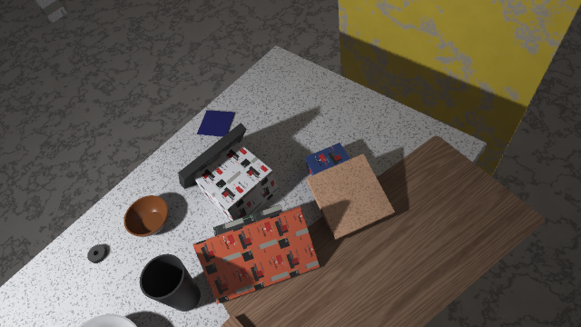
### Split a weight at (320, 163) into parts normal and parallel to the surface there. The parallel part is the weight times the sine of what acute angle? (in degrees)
0°

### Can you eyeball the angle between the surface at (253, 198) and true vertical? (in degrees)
0°

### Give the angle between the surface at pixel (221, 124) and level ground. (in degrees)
0°

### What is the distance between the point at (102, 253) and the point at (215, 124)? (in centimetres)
33.3 centimeters

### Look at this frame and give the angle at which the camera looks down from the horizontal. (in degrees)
55°

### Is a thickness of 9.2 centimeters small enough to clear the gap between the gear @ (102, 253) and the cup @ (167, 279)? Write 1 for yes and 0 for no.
1

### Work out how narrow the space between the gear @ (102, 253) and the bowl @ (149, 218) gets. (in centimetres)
5.4 centimeters

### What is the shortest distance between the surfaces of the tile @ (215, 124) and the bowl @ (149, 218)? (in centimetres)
17.3 centimeters

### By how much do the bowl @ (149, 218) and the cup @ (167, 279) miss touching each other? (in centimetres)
9.8 centimeters

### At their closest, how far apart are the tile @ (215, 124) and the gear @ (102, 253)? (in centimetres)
28.3 centimeters

